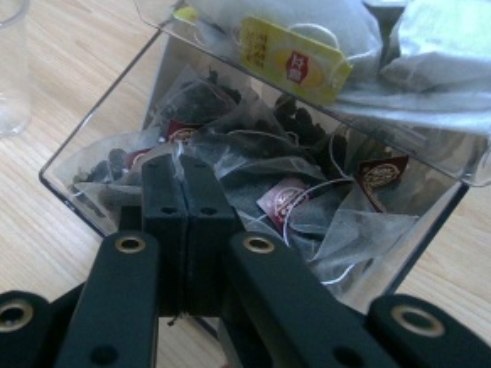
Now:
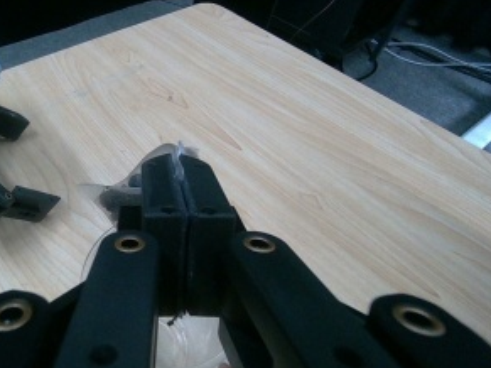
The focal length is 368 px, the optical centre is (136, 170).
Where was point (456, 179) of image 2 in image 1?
hidden
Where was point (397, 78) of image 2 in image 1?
hidden
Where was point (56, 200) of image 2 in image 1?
out of view
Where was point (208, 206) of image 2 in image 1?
on the gripper
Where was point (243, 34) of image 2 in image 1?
out of view
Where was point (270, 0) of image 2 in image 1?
out of view
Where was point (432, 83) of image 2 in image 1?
hidden
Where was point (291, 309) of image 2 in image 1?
on the gripper
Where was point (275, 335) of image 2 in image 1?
on the gripper
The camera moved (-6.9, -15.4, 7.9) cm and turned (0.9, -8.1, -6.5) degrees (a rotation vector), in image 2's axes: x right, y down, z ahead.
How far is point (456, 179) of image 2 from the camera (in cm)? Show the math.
In image 1: hidden, so can't triangulate
Depth ≈ 32.6 cm
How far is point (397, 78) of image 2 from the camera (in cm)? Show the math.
In image 1: hidden, so can't triangulate
Depth ≈ 153.2 cm
